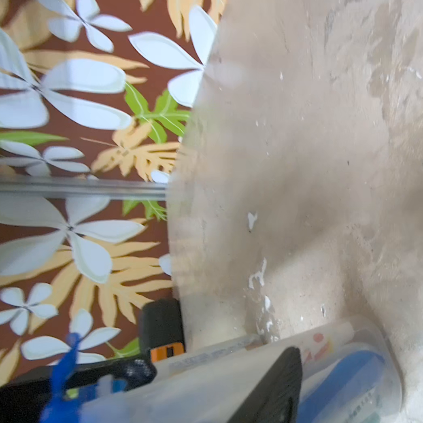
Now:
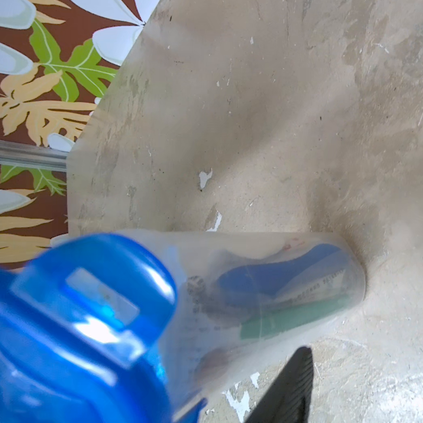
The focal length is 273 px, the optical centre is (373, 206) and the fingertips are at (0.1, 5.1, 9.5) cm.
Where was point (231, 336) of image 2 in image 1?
out of view
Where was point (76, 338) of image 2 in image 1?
out of view
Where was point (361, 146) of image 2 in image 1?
[393, 200]
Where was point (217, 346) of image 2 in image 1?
out of view
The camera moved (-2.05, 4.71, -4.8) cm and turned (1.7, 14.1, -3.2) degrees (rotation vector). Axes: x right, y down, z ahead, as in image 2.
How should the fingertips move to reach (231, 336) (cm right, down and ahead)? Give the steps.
Match in image 1: out of view, so can't triangulate
Depth by eye ≈ 11.5 cm
Right of the camera ≈ -6.0 cm
Down from the camera ≈ 5.1 cm
From the fingertips = (right, down, depth) - fingertips = (-6.0, 5.1, 11.5) - (0.1, 5.1, 9.5) = (-6.1, 0.0, 2.0) cm
Between the fingers? no
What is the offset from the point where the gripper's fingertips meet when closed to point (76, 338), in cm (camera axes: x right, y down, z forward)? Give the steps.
Match in image 1: out of view, so can't triangulate
Depth by eye ≈ 8.6 cm
Right of the camera ≈ -9.4 cm
Down from the camera ≈ 3.9 cm
From the fingertips = (right, down, depth) - fingertips = (-9.4, 3.9, 8.6) - (0.1, 5.1, 9.5) = (-9.5, -1.2, -0.9) cm
Between the fingers? no
